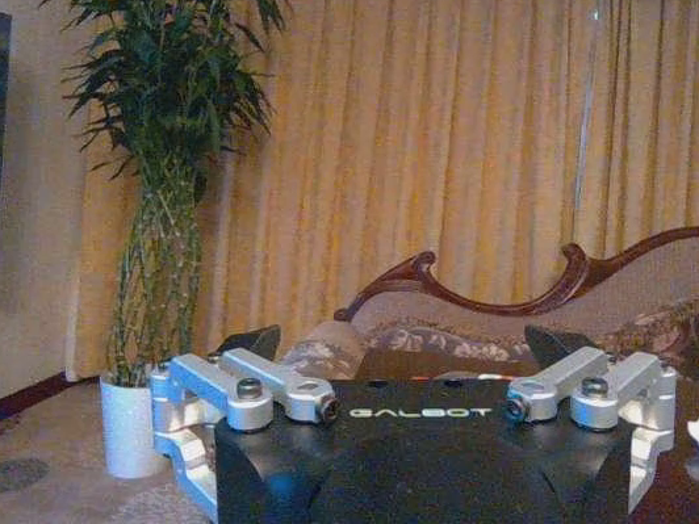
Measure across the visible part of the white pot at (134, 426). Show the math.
Real size ≈ 33.6 cm
Endpoints: (131, 388), (138, 477)
Size in the image = √((138 - 131)² + (477 - 388)²) = 89 px
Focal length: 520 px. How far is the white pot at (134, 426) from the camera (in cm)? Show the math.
Depth = focal length · real size / size in the image = 520 · 33.6 / 89 = 196.3 cm
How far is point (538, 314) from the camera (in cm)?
199.0
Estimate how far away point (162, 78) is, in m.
1.834
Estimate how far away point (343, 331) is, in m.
1.875
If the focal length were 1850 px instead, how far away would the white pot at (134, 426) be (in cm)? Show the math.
Depth = focal length · real size / size in the image = 1850 · 33.6 / 89 = 698.4 cm
